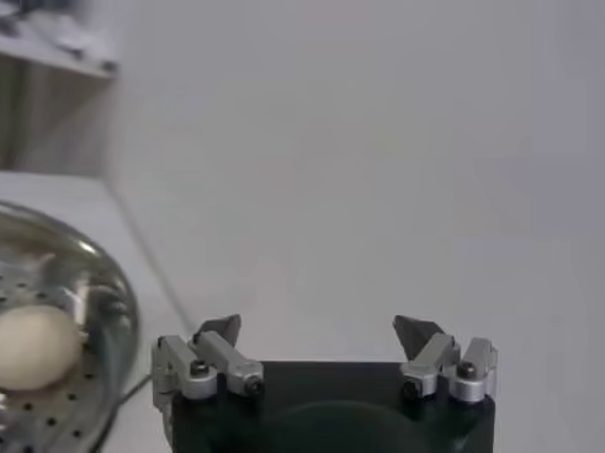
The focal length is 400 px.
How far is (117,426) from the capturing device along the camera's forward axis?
477mm

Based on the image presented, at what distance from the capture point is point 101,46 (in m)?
0.90

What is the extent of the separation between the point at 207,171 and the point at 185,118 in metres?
0.12

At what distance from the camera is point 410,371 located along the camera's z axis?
0.494 ft

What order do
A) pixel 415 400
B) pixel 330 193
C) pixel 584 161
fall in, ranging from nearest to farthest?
pixel 415 400 → pixel 584 161 → pixel 330 193

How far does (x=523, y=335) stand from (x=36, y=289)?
1.491ft

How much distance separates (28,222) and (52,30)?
25.58 inches

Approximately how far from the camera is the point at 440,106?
0.37m

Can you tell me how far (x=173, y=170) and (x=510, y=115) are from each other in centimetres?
54.5

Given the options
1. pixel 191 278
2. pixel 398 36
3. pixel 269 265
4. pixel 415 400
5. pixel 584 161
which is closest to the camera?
pixel 415 400

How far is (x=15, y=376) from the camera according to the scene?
0.31 m

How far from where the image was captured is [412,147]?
388 mm

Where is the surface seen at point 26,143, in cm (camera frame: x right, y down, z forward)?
(-87.8, -26.4, 126.9)

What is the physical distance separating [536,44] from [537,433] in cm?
30.5

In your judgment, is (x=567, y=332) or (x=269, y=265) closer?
(x=567, y=332)

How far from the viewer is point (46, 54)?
0.75m

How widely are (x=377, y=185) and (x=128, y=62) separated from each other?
25.75 inches

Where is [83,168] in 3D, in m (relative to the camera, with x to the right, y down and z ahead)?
(-0.533, -0.142, 0.973)

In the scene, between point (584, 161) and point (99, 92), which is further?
point (99, 92)

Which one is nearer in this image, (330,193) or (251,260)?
(330,193)

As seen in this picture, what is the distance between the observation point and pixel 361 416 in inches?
5.11

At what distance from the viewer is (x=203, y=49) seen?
0.64 metres

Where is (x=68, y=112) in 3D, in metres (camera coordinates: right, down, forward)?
(-0.605, -0.294, 1.032)
